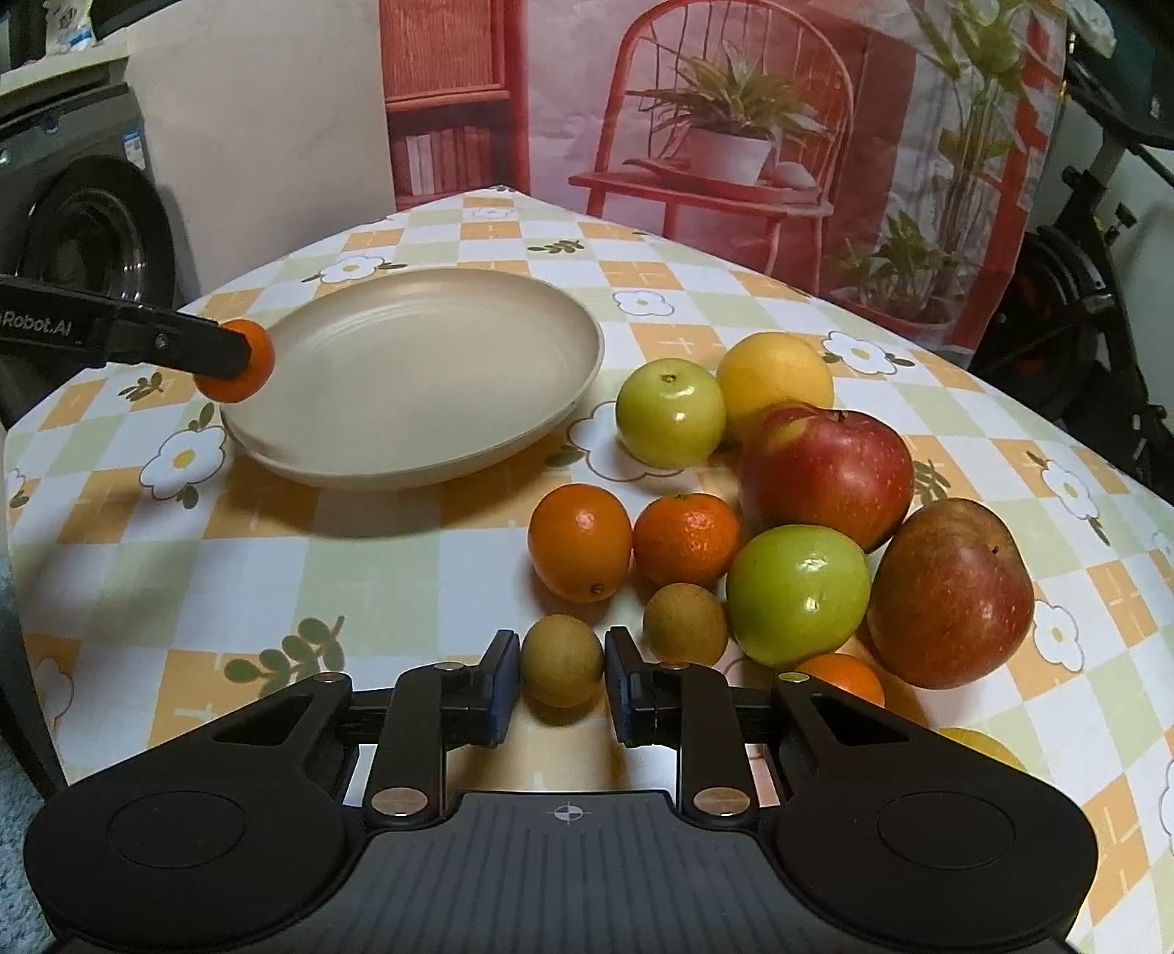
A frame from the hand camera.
- the tangerine at 580,531 measured width: 0.034 metres
- the small brown round fruit at 560,647 depth (from camera): 0.132 metres
- further back: the tangerine at 580,531 or the plate at 409,379: The plate
